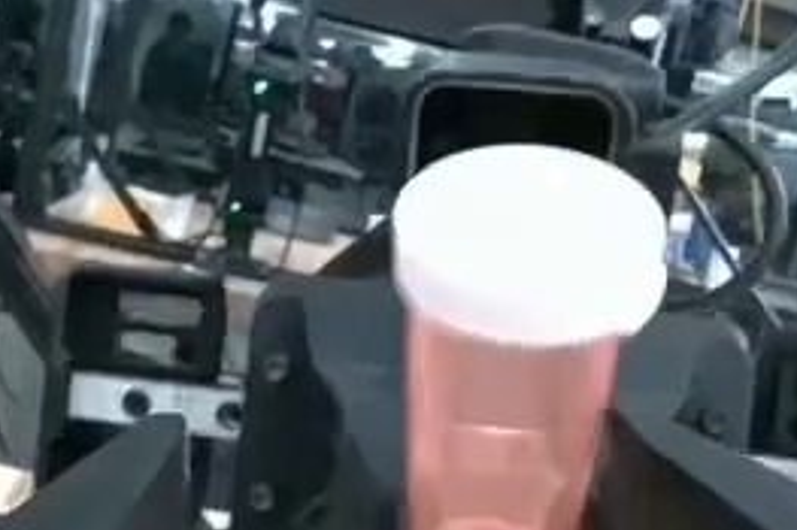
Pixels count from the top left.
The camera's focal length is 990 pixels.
With the gripper at the image centre, which of its sides is less likely to bump the white cap at pixel (525, 219), right or left?
left
If the camera pans left, will the white cap at pixel (525, 219) drift toward the middle of the frame?
no
